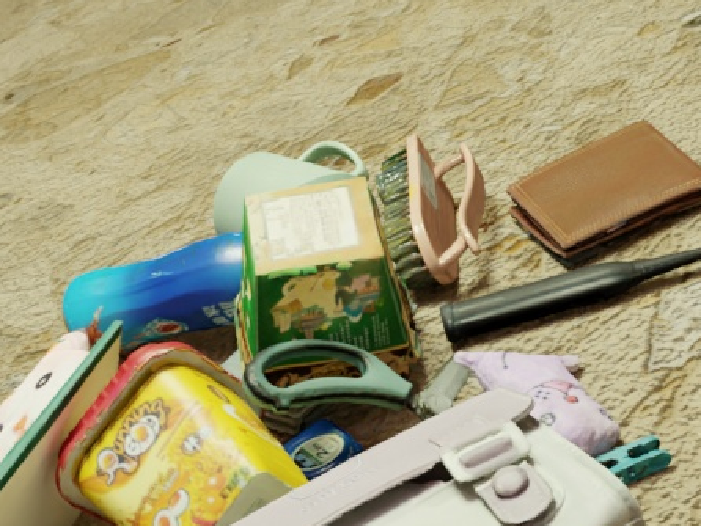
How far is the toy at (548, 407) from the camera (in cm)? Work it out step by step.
Opposite edges: (460, 351), (614, 446)
Actual size parallel to the image plane: about 10.6 cm
Apparent size = sqrt((614 - 460)^2 + (446 - 351)^2) = 181 px
Focal length: about 1440 px
Depth = focal length * actual size / apparent size = 1440 * 10.6 / 181 = 84.3 cm
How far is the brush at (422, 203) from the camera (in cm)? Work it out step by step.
Opposite edges: (417, 135), (417, 291)
Actual size parallel to the image plane: about 11.2 cm
Apparent size = 291 - 135 = 156 px
Depth = focal length * actual size / apparent size = 1440 * 11.2 / 156 = 103.4 cm
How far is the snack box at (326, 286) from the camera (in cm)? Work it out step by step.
Opposite edges: (361, 176), (361, 349)
Actual size parallel to the image plane: about 10.9 cm
Apparent size = 349 - 176 = 173 px
Depth = focal length * actual size / apparent size = 1440 * 10.9 / 173 = 90.7 cm
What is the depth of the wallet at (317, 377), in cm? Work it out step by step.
Opposite edges: (249, 397), (399, 369)
Actual size parallel to the image plane: about 10.3 cm
Apparent size = sqrt((399 - 249)^2 + (397 - 369)^2) = 153 px
Depth = focal length * actual size / apparent size = 1440 * 10.3 / 153 = 96.9 cm
